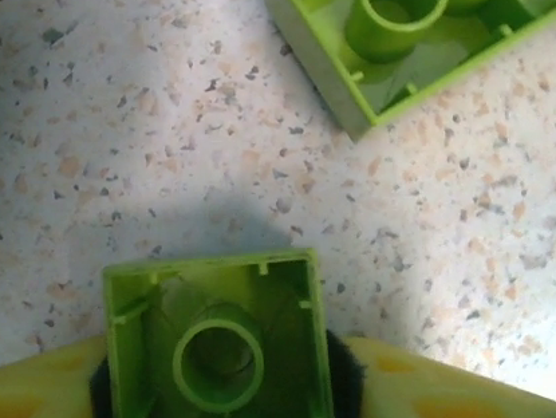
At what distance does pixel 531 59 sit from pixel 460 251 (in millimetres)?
38

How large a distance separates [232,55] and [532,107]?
0.186 ft

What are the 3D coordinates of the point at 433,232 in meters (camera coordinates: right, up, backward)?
(0.028, -0.004, -0.099)

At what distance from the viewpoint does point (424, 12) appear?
0.284 feet

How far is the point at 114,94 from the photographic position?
9.9cm

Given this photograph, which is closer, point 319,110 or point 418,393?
point 418,393

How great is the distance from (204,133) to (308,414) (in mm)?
53

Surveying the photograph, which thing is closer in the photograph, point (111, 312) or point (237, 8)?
point (111, 312)

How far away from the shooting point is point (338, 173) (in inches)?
3.91

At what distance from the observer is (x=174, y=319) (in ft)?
0.301

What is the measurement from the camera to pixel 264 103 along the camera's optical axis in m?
0.100

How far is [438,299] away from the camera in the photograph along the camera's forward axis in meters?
0.099

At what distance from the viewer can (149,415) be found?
0.285 ft

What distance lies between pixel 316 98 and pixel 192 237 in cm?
3.6

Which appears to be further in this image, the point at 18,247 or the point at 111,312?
the point at 18,247

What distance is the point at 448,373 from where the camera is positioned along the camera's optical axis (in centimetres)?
7.8

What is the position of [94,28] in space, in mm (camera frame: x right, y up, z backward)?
(-37, 36, -100)

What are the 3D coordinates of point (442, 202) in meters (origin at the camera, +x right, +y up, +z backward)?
(0.030, 0.001, -0.099)

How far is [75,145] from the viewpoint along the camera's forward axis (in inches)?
3.90

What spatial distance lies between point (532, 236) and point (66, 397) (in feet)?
0.270

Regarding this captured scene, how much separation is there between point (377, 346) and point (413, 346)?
0.015 metres
